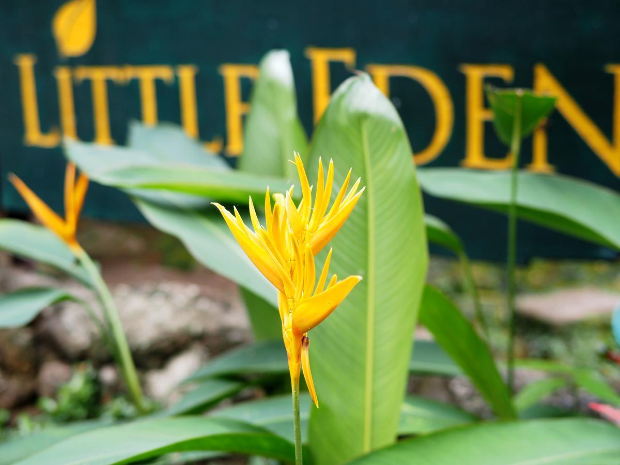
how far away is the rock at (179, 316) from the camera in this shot 152.5 centimeters
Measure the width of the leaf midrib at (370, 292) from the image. 0.4 centimeters
